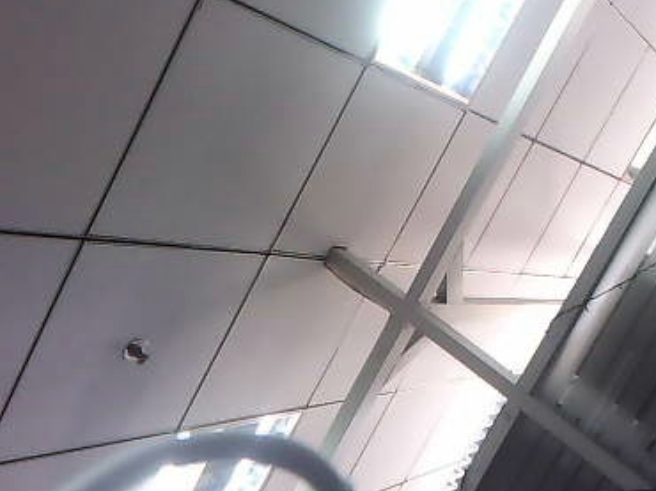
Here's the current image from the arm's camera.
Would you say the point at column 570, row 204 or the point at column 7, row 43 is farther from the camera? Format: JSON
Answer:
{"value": "point at column 570, row 204"}
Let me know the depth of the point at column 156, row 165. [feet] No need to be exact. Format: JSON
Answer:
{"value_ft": 6}
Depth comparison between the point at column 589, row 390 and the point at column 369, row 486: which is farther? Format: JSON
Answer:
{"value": "point at column 369, row 486"}
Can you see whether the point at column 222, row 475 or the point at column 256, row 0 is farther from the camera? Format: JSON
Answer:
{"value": "point at column 222, row 475"}
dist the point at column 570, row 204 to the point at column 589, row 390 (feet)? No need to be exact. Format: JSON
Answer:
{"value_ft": 5}
